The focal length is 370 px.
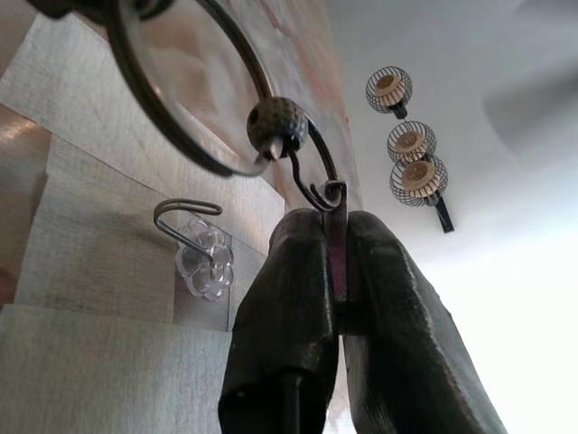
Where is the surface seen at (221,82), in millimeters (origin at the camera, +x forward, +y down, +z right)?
(174, -62, -32)

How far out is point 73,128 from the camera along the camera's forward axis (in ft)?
0.305

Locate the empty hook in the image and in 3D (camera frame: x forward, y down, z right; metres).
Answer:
[166,208], at (0.115, -0.001, -0.038)

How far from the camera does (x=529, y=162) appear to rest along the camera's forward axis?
2.625 feet

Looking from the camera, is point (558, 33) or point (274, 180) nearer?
point (274, 180)

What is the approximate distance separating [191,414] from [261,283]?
54 mm

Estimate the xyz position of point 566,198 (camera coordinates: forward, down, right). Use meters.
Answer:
(0.751, -0.029, 0.585)

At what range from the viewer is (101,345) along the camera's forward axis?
3.28 inches

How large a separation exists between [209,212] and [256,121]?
57 mm

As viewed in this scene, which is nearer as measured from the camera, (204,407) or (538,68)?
(204,407)

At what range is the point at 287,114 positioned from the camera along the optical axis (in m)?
0.080

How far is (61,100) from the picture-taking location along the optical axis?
0.302 ft

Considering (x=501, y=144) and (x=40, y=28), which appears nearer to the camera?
(x=40, y=28)

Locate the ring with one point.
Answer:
[194,91]

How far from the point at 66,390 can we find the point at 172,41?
12.6cm

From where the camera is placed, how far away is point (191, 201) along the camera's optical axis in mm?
126

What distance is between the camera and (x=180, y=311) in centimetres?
10.9

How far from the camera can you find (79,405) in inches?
2.96

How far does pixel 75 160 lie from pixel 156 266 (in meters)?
0.036
